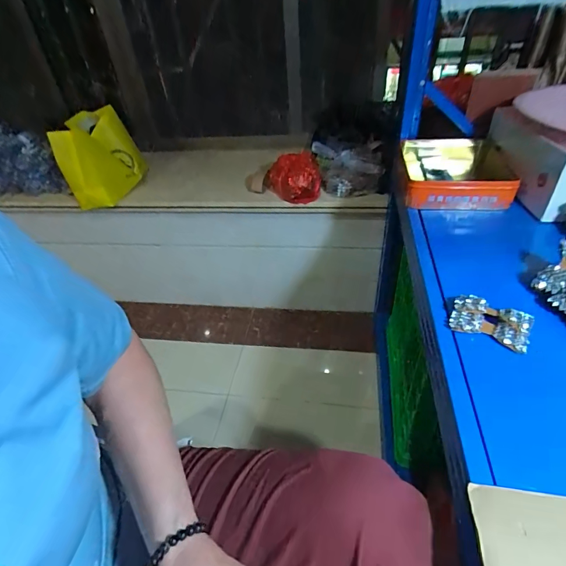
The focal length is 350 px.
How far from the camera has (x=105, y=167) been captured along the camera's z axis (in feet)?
3.970

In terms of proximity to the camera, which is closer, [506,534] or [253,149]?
[506,534]

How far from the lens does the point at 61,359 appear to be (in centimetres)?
21.9

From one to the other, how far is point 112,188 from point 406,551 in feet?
4.157

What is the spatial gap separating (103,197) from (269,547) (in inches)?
47.38

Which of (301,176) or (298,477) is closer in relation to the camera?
(298,477)

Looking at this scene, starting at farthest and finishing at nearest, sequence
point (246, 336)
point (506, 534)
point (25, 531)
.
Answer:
1. point (246, 336)
2. point (506, 534)
3. point (25, 531)

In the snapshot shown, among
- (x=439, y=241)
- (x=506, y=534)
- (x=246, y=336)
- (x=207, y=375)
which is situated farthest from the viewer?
(x=246, y=336)

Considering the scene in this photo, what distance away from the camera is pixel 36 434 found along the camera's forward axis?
19.4 centimetres

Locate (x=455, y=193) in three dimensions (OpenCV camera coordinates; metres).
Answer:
(0.333, -0.174, 0.685)

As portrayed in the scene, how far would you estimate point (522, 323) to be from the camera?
430 mm

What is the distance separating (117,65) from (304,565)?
1.877 meters

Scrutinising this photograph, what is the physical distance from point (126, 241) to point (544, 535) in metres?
1.446

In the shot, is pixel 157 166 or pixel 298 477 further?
pixel 157 166

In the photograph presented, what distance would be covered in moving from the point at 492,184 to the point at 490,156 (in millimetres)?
150

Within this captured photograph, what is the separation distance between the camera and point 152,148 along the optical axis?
168.2 centimetres

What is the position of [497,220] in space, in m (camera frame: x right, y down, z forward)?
(0.424, -0.124, 0.698)

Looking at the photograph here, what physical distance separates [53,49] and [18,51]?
0.683ft

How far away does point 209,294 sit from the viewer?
1.591 m

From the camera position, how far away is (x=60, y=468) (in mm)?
201

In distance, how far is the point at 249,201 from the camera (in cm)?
119.5

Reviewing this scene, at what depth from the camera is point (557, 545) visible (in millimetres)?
276

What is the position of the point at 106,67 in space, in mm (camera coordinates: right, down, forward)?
(-785, -959, 1575)
